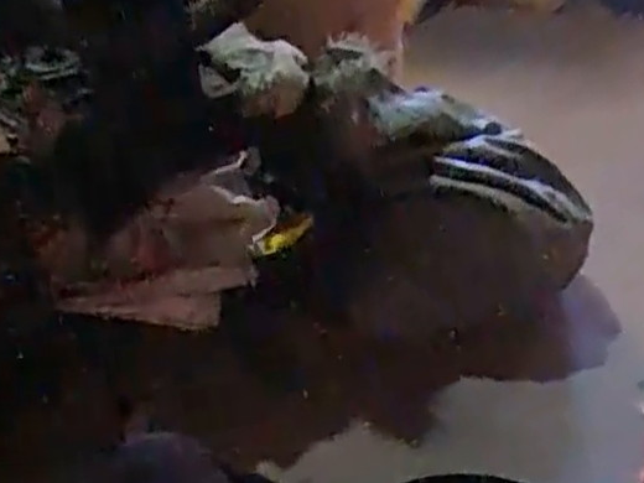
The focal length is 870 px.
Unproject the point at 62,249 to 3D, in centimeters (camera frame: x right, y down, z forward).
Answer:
(-30.5, 0.9, 101.3)

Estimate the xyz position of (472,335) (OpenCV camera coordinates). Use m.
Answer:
(0.216, 0.134, 1.248)

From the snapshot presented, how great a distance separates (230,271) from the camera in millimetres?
1120

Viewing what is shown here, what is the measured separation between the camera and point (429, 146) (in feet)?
3.839

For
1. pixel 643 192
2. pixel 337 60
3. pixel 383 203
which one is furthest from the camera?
pixel 643 192

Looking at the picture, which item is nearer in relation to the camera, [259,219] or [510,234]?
[259,219]

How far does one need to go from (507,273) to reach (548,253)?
0.214 feet

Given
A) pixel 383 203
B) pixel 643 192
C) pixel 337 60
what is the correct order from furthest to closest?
pixel 643 192 → pixel 383 203 → pixel 337 60

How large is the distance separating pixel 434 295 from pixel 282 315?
0.711 ft

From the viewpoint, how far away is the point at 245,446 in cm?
124.8

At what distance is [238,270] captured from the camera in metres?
1.123

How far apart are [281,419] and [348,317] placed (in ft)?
0.583

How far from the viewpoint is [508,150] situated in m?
1.271

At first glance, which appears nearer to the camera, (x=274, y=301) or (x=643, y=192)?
(x=274, y=301)

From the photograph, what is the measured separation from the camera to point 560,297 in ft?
4.109

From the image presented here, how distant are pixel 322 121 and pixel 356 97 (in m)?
0.054

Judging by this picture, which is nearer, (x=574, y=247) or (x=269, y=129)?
(x=269, y=129)

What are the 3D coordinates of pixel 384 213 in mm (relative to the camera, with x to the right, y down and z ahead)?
(86, -38, 1198)

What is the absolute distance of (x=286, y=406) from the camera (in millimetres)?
1251

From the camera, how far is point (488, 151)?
1235 millimetres

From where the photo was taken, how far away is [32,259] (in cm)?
102.2

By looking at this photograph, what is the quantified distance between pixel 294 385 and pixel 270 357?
0.057 m

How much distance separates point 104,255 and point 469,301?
0.518 metres
